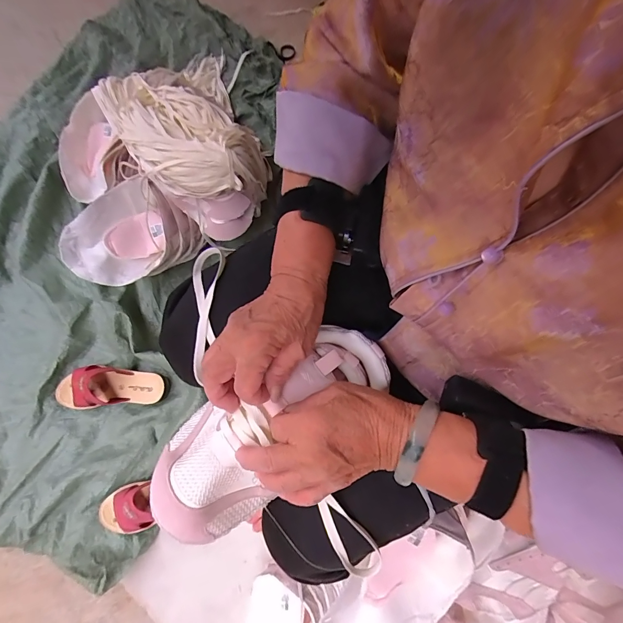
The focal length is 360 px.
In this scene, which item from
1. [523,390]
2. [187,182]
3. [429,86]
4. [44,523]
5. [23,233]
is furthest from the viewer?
[23,233]

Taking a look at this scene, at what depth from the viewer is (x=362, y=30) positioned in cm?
24.6

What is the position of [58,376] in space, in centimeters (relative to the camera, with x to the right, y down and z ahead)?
(-54.2, 13.9, 77.2)

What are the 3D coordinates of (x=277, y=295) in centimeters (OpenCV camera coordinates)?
(-2.7, -1.3, 29.0)

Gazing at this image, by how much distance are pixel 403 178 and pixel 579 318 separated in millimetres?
160

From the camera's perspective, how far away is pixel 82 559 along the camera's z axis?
0.667 m

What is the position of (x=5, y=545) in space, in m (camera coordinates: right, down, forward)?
(-0.592, 0.452, 0.696)

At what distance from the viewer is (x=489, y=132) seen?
21.4 cm

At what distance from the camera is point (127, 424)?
0.755 m

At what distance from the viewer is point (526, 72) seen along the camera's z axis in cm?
19.2

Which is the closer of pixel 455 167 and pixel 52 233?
pixel 455 167

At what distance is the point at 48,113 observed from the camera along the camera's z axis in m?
0.892

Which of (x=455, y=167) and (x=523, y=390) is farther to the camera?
(x=523, y=390)

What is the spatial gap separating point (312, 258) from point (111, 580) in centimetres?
73.3

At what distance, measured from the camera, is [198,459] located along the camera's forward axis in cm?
31.1

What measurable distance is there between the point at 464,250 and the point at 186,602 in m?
0.808

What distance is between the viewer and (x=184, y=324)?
37.0 centimetres

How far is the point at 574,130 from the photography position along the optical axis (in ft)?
0.493

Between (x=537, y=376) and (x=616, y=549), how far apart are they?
0.100 meters

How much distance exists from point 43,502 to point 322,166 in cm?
82.7

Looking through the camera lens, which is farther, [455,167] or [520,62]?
[455,167]

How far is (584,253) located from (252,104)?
3.105 feet

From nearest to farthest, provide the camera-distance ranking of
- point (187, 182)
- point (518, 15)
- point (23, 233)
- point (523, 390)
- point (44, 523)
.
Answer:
point (518, 15) → point (523, 390) → point (187, 182) → point (44, 523) → point (23, 233)
